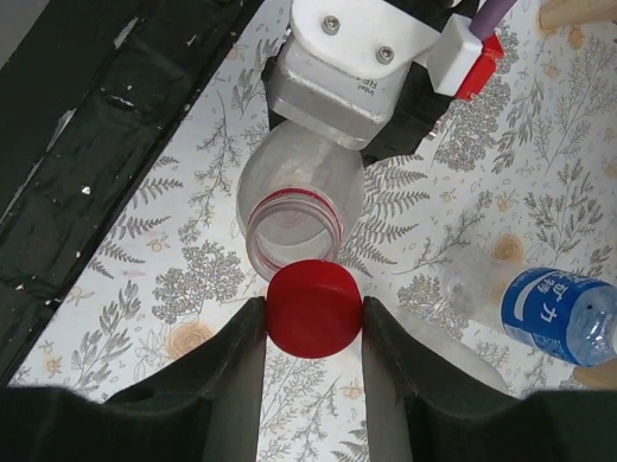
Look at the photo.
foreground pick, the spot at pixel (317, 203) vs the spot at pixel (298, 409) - The spot at pixel (317, 203)
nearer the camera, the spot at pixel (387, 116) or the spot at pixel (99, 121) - The spot at pixel (387, 116)
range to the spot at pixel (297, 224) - 0.166 m
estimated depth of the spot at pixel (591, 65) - 0.487 m
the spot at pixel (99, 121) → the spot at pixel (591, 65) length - 0.487 m
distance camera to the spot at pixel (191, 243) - 0.400 m
